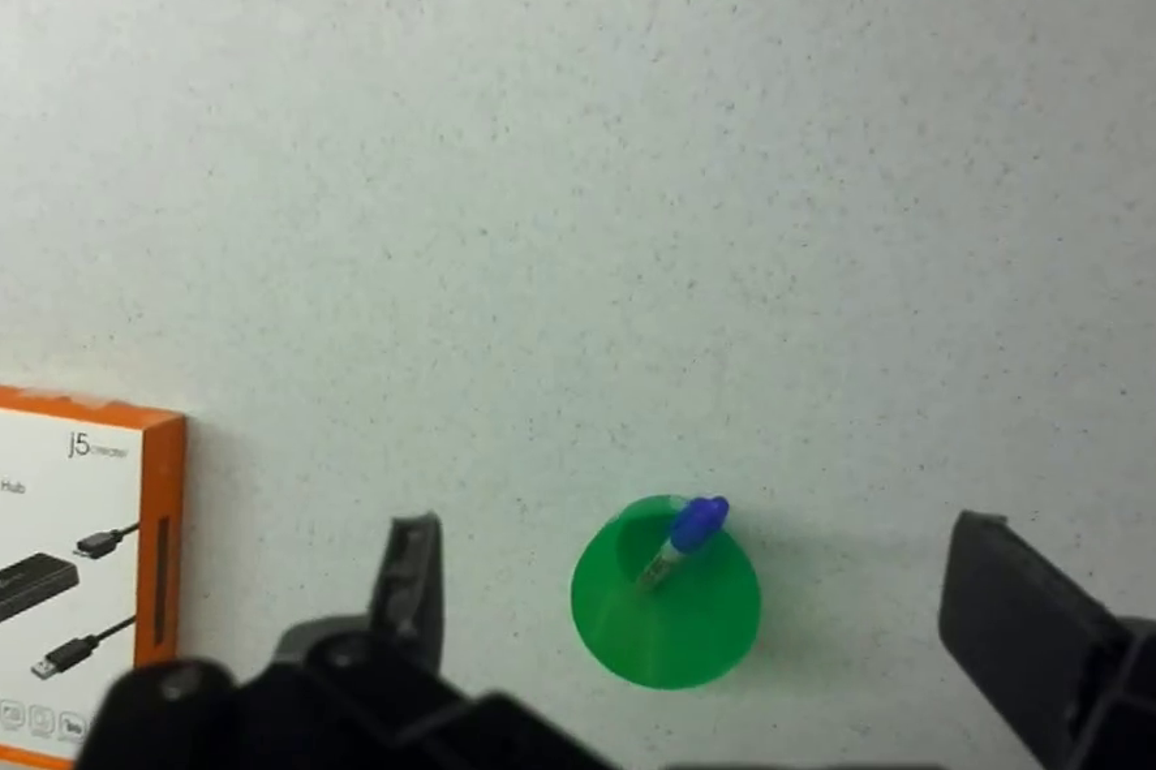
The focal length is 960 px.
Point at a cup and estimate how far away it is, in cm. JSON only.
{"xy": [662, 632], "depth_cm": 39.4}
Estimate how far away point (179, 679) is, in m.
0.107
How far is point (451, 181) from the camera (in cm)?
46.1
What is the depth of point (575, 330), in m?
0.465
